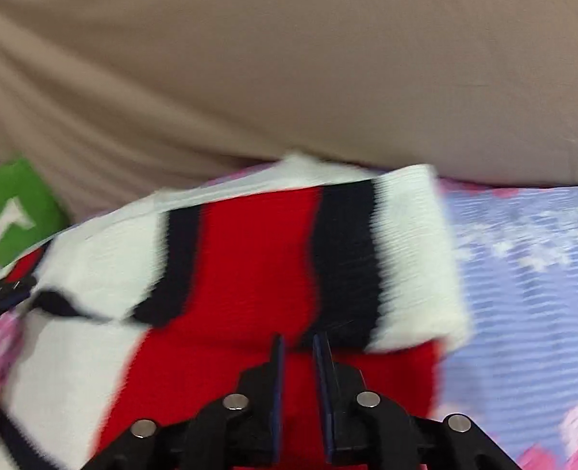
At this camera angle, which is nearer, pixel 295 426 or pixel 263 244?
pixel 295 426

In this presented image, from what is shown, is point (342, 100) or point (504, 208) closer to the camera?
point (504, 208)

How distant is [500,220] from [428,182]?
0.272 feet

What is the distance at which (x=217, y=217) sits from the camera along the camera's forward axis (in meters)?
0.31

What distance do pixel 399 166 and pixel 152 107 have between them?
1.039 ft

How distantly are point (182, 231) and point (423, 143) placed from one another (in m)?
0.28

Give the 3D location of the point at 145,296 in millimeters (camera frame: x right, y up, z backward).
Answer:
(-143, -58, -270)

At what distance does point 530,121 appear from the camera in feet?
0.72

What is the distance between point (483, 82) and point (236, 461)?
12.89 inches

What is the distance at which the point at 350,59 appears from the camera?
242mm

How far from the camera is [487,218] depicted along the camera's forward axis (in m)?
0.22

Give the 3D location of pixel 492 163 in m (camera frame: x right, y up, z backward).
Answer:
(0.224, 0.086, -0.271)

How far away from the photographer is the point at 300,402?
16.0 cm

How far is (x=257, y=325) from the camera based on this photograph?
0.672 feet

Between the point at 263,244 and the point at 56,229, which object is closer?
the point at 263,244

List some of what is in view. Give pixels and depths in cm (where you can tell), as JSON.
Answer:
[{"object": "beige curtain", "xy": [293, 67], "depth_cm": 26.1}, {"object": "floral bedsheet", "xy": [558, 284]}, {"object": "green cushion", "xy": [14, 216]}, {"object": "knit sweater", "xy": [245, 264], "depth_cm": 25.3}]

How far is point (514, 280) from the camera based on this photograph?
0.17 m

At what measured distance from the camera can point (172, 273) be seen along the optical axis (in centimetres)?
27.8
